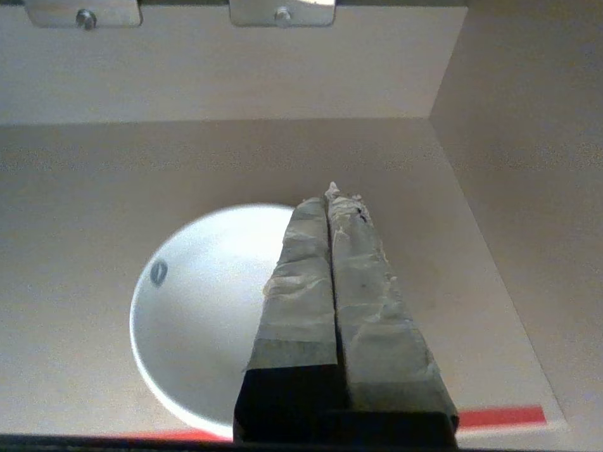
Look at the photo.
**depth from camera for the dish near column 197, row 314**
22.4 centimeters

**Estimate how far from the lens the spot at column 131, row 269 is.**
27.6 centimeters

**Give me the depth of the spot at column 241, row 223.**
25.0 centimeters

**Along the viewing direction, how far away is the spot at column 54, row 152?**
34.7 centimeters

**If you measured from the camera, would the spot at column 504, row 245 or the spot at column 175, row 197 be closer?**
the spot at column 504, row 245

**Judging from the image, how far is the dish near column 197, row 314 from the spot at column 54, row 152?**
22.9 centimeters

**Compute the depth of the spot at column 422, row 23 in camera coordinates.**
33.6 centimeters

